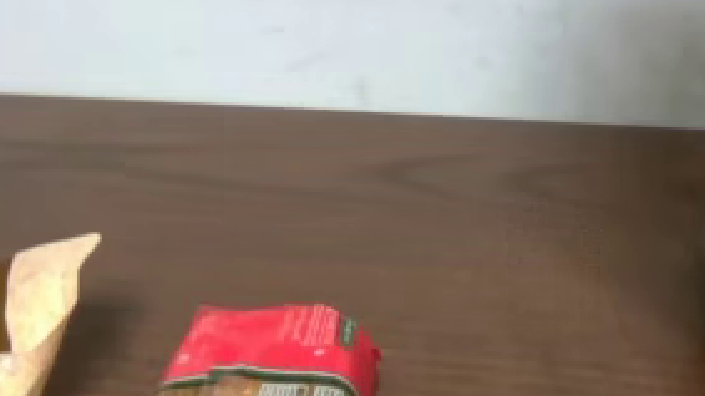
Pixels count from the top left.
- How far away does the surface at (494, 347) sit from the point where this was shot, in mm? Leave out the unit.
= 384
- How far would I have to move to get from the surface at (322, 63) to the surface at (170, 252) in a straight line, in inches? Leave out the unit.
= 8.8
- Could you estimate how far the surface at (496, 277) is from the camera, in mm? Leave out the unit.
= 436
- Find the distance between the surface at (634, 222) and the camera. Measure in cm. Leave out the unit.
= 48.4
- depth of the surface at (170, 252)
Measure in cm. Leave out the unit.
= 46.4
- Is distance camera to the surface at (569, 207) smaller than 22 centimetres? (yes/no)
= No
